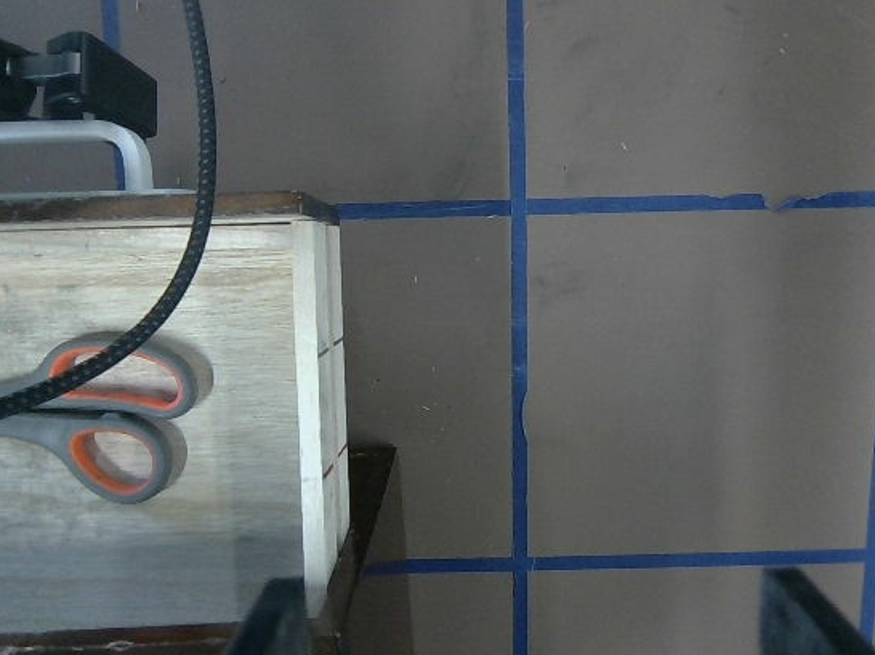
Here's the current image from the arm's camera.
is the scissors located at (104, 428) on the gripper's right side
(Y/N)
N.

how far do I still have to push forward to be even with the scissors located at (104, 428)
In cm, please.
18.7

